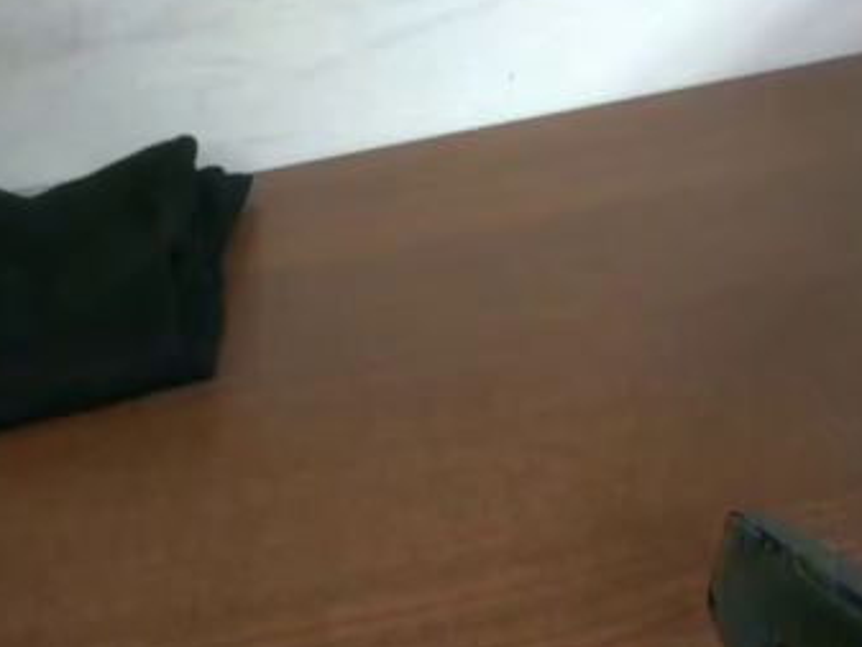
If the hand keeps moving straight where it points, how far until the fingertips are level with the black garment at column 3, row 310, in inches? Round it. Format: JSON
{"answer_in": 14}
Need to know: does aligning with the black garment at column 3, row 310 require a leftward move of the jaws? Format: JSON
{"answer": true}
